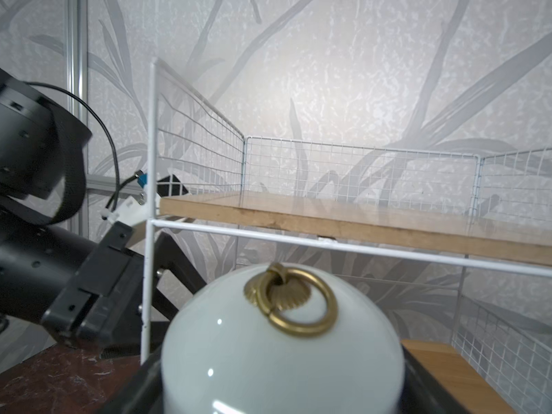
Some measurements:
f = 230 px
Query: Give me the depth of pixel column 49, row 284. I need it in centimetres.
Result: about 14.5 centimeters
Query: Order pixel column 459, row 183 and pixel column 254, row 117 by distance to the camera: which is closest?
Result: pixel column 459, row 183
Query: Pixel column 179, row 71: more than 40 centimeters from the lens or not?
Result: yep
